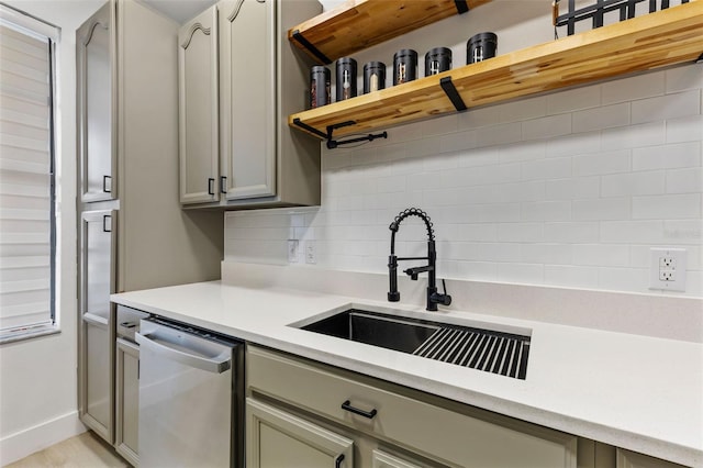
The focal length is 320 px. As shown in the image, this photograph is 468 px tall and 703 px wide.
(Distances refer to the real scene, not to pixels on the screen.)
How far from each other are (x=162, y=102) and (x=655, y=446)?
7.94 ft

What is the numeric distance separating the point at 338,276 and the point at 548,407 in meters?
1.16

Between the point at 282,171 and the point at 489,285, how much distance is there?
42.1 inches

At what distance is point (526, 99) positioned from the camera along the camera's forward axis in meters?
1.25

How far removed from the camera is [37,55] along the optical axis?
6.32 feet

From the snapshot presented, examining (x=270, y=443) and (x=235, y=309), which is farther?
(x=235, y=309)

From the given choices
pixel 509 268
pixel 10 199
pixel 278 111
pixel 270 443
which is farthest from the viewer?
pixel 10 199

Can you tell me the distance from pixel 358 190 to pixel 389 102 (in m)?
0.49

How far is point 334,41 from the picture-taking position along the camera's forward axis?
159cm

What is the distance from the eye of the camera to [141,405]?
56.3 inches

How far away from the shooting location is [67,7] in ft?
6.20

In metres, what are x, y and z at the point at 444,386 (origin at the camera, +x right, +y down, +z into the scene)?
(0.21, 0.35, 0.72)

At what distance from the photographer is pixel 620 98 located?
1.10m

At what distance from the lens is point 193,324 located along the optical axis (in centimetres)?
128

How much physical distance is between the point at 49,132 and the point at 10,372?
142cm

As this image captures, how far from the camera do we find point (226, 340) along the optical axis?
118cm

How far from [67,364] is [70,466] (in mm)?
573

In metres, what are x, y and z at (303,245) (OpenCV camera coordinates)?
(-0.28, 0.07, 1.85)

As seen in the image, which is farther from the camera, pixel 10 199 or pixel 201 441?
pixel 10 199

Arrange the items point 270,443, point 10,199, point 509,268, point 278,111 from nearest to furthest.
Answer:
point 270,443
point 509,268
point 278,111
point 10,199

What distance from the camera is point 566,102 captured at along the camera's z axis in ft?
3.87

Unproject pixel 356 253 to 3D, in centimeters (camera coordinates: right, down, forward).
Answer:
(3, 10, 166)
